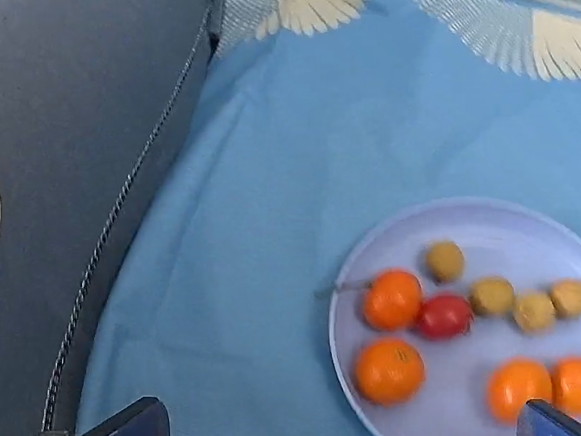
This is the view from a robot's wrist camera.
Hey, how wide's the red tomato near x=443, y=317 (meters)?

Roughly 0.034 metres.

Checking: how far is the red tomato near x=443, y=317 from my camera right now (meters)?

Roughly 0.311 metres.

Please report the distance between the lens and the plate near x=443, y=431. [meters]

Roughly 0.292 metres.

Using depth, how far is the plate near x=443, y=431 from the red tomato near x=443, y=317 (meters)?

Roughly 0.067 metres.

